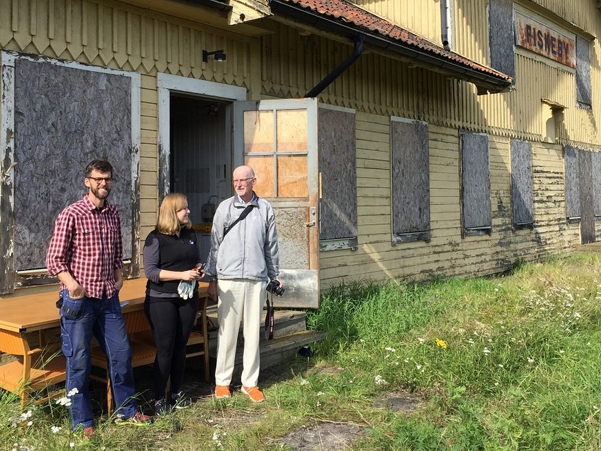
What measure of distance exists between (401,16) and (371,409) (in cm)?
727

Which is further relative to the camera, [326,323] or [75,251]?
[326,323]

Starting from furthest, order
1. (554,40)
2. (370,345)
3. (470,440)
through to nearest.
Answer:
(554,40) > (370,345) > (470,440)

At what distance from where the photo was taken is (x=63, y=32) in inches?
202

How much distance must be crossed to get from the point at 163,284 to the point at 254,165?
260cm

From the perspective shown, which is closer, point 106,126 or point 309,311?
point 106,126

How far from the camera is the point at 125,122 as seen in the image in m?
5.53

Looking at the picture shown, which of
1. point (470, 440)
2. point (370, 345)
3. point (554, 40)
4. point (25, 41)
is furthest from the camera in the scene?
point (554, 40)

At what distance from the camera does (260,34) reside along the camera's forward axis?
6.79 meters

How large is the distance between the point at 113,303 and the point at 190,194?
3.78 meters

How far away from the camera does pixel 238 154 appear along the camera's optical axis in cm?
660

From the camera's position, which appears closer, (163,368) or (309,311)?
(163,368)

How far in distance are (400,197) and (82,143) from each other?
5001 mm

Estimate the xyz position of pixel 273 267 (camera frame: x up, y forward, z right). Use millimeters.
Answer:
(-331, 4770, -213)

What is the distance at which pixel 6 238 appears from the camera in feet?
15.5

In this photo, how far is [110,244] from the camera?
155 inches

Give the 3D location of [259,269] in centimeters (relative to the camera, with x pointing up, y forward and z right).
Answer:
(-34, 461, -31)

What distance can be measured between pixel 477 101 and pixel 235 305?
7626 mm

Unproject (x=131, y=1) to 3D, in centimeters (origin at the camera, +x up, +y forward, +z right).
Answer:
(204, 553, -153)

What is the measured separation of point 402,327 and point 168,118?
3234 millimetres

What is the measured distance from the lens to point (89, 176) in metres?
3.78

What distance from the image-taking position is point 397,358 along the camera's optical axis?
17.6 ft

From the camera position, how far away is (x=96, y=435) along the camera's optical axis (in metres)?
3.75
